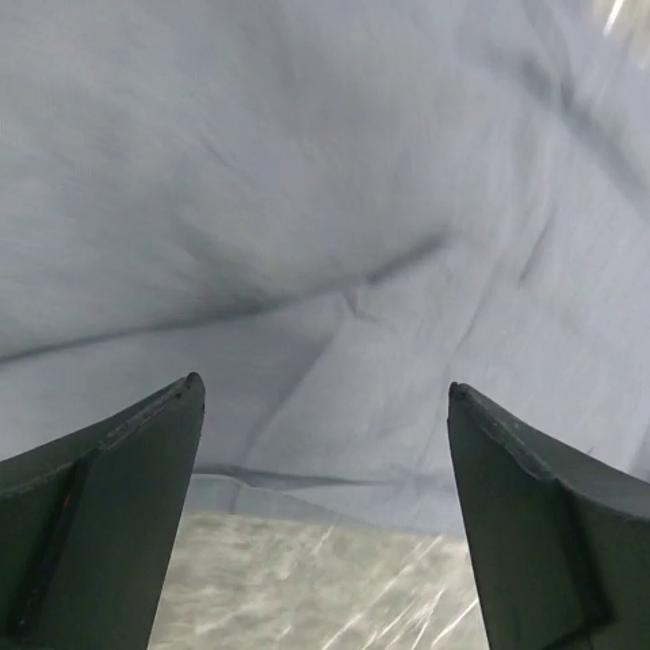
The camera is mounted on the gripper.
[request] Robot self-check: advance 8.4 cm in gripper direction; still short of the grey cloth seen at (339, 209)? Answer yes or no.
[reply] yes
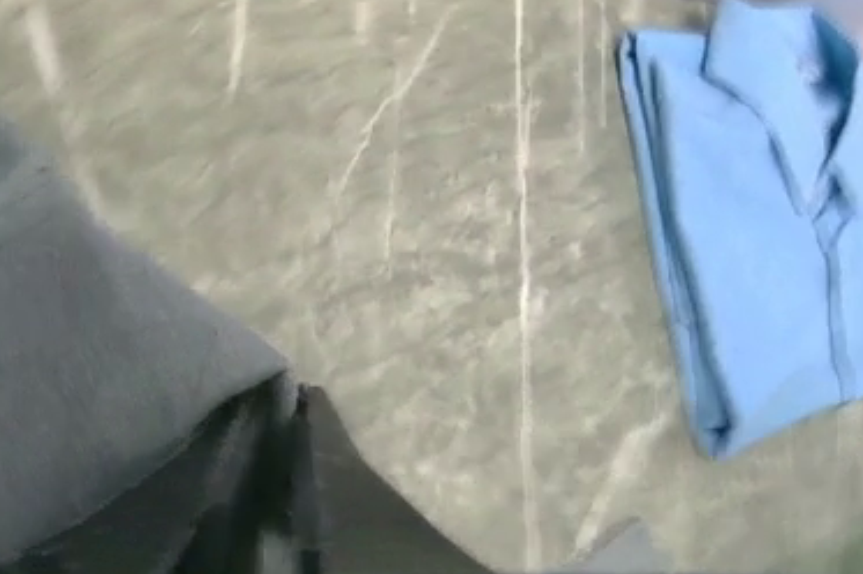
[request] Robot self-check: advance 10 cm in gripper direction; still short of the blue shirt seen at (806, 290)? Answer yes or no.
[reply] yes
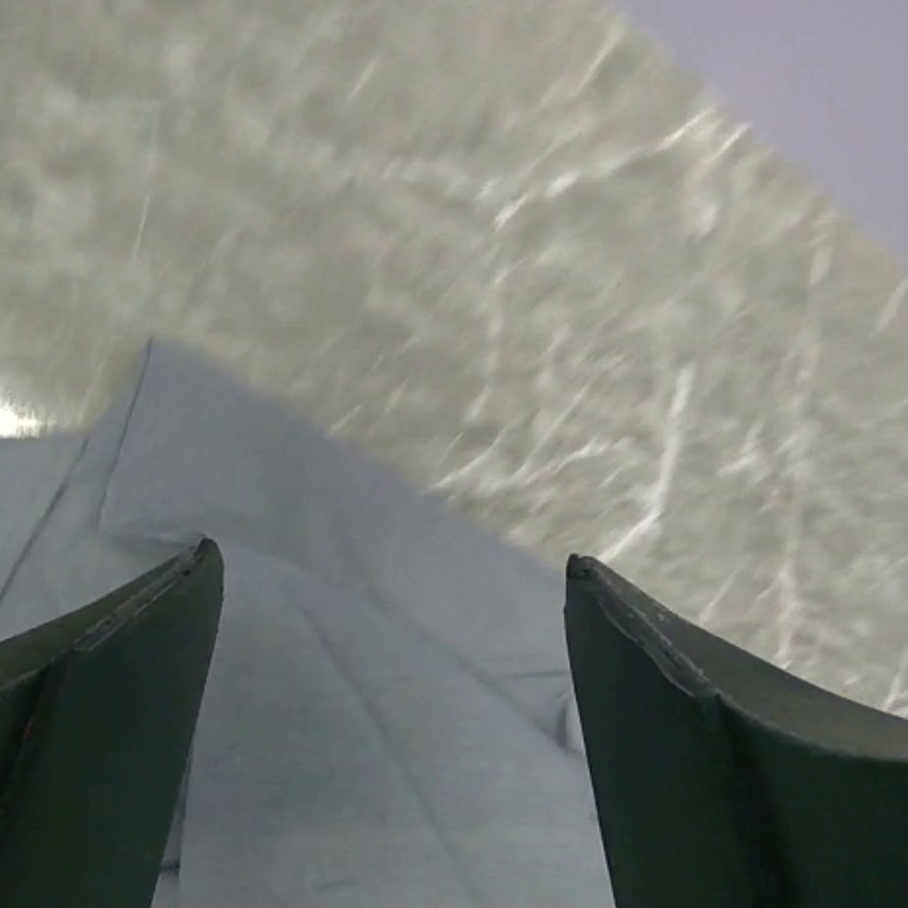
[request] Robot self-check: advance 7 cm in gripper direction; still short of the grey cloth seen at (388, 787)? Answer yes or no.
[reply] no
